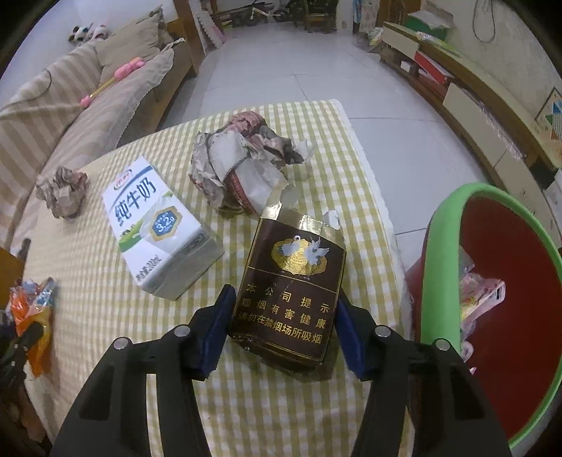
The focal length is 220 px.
Query: Please compare the spot at (373, 63) and the spot at (174, 287) and say which is nearer to the camera.
Result: Closer: the spot at (174, 287)
Query: Is the spot at (455, 301) less than 20 centimetres from the camera? Return a boolean.
Result: true
Query: The spot at (365, 246) is how far from the camera?
Result: Maybe 13.4 centimetres.
Query: Tell me the distance from the viewpoint to the spot at (252, 188).
Result: Roughly 11.7 centimetres.
Query: For this image, determine the depth of the spot at (288, 411).
Result: Approximately 9.6 centimetres.
